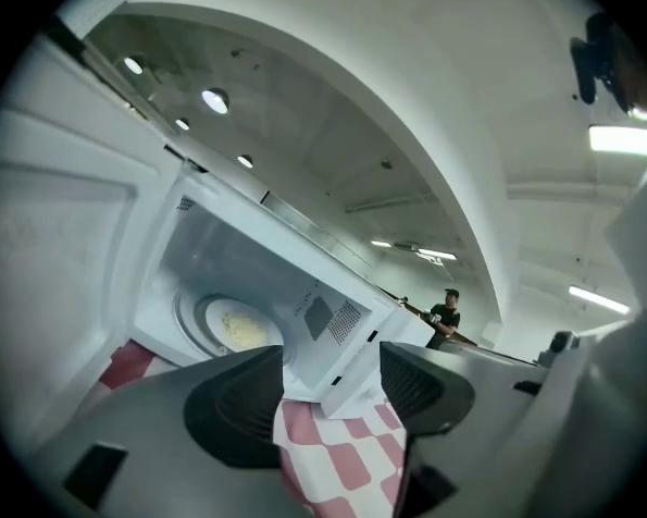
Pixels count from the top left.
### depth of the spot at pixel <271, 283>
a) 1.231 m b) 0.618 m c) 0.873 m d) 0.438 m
d

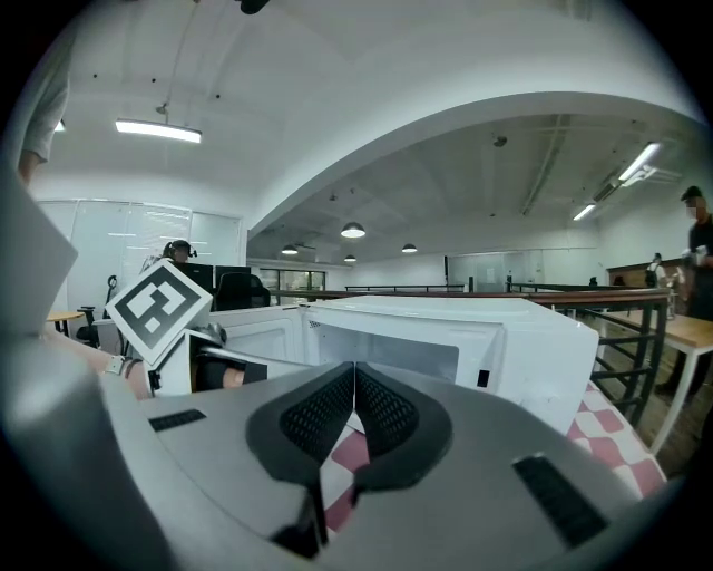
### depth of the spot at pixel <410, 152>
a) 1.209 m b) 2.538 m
b

